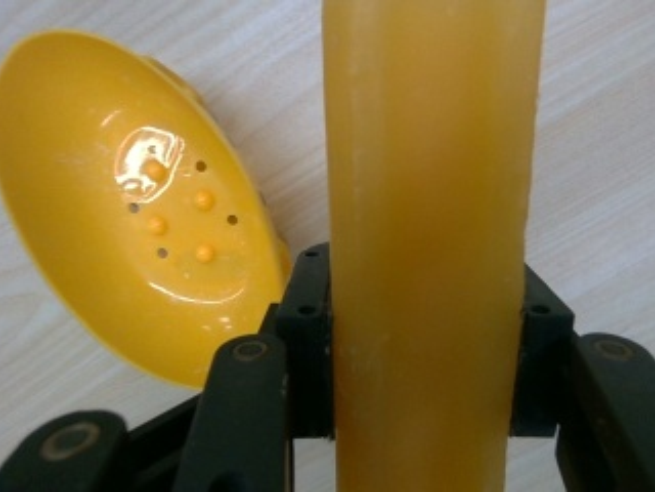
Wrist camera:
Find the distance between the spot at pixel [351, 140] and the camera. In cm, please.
6.4 cm
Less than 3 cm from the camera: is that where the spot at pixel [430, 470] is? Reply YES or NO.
NO
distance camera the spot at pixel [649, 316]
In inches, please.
8.1 in
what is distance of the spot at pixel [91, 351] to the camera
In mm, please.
223 mm
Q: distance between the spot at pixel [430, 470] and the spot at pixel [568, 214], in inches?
6.6 in
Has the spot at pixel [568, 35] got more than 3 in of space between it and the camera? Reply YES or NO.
YES
